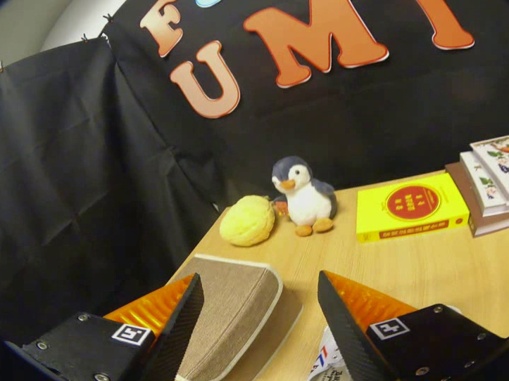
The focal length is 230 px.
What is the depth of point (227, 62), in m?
0.689
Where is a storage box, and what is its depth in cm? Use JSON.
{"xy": [228, 313], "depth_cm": 25.9}
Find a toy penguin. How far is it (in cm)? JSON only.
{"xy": [307, 197], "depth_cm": 55.6}
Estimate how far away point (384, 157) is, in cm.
64.6
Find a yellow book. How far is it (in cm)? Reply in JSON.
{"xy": [410, 207], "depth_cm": 43.6}
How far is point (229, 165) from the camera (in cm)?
99.6
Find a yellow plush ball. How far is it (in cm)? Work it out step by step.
Position in the image: (247, 221)
Edges: (220, 221), (274, 221)
Size in pixels = 274 − 220 = 54 px
True size ≈ 15.3 cm
Depth = focal length × true size / size in pixels = 230 × 15.3 / 54 = 65.2 cm
